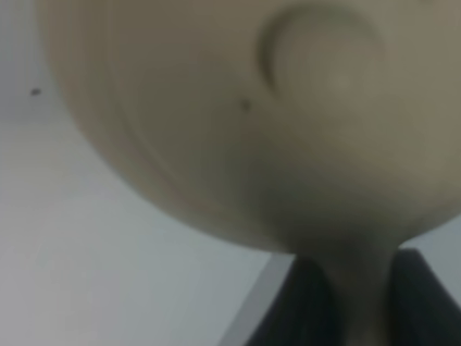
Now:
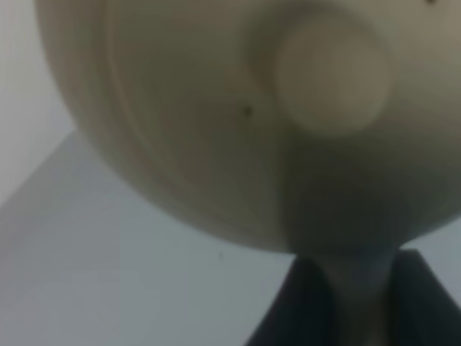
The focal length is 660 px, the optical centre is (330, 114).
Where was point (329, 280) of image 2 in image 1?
on the gripper
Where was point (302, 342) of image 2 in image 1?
on the gripper
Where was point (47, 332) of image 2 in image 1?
out of view
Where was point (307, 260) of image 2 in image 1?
on the gripper
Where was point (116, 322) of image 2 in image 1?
out of view
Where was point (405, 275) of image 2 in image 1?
on the gripper
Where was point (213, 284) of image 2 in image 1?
out of view
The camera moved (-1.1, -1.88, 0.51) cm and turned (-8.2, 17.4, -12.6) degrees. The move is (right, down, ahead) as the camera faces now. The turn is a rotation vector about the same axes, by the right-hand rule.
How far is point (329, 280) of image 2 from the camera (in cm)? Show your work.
Match in image 1: it moves with the camera, so can't triangulate
Depth by eye ≈ 10.2 cm
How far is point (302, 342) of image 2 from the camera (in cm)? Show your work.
Match in image 1: it moves with the camera, so can't triangulate
Depth by eye ≈ 8.7 cm
